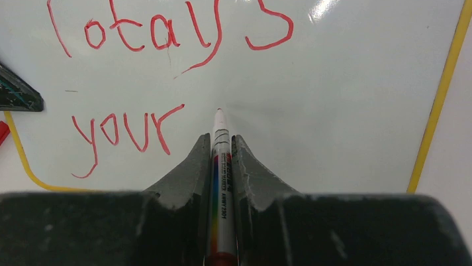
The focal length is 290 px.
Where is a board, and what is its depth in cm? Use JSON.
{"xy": [297, 37], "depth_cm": 19.5}
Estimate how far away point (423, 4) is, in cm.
17.7
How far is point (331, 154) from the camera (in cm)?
22.7
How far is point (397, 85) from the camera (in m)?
0.199
